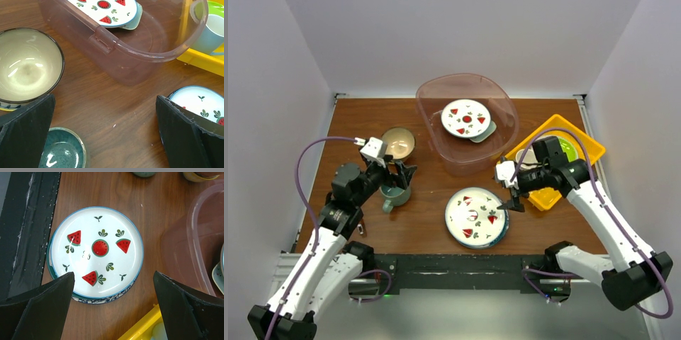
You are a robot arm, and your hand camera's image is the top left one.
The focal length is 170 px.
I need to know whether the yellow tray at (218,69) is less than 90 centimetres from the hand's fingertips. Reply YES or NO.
YES

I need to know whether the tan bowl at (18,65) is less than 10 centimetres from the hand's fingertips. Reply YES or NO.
NO

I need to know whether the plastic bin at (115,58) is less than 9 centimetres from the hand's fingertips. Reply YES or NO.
NO

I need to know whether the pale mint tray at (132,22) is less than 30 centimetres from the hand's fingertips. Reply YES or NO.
NO

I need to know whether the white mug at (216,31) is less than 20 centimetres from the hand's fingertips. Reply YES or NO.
NO

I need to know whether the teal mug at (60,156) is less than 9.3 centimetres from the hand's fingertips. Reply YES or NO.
NO

